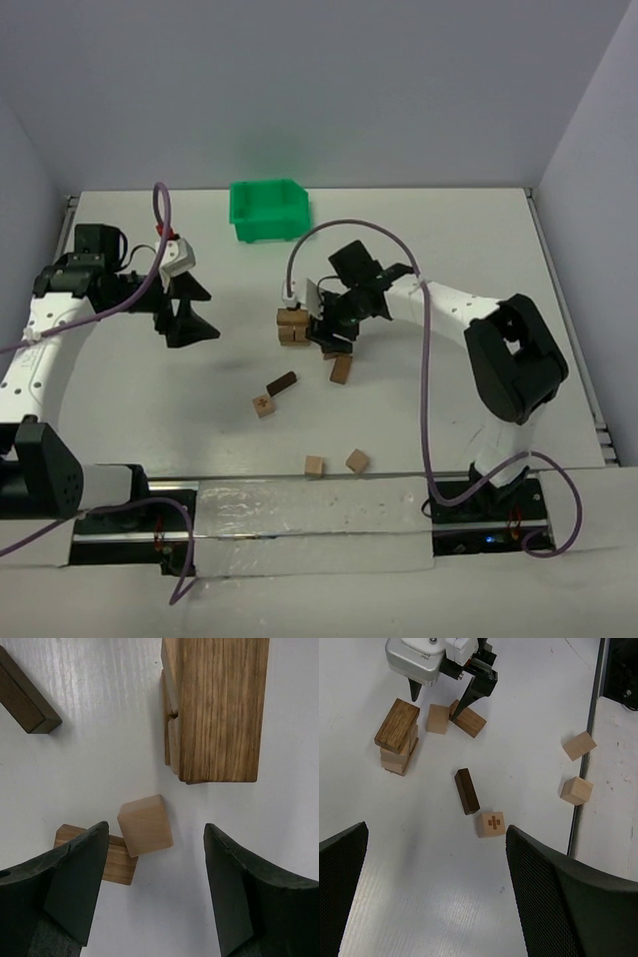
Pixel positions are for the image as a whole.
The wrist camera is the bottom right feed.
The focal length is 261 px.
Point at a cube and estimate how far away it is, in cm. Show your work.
Pixel: (438, 718)
Opposite edges: (436, 733), (440, 705)
Size in the image = sqrt((440 - 436)^2 + (733 - 705)^2) = 28 px
Real size ≈ 4.1 cm
Distance from the camera = focal length * real size / size in the image = 261 * 4.1 / 28 = 38.2 cm
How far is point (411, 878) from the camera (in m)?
0.34
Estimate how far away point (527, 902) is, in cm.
10.8
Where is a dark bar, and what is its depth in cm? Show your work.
Pixel: (467, 791)
Opposite edges: (460, 770), (473, 813)
Size in the image = sqrt((473 - 460)^2 + (813 - 770)^2) = 45 px
Real size ≈ 6.2 cm
Distance from the camera = focal length * real size / size in the image = 261 * 6.2 / 45 = 36.0 cm
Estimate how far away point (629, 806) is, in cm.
41.3
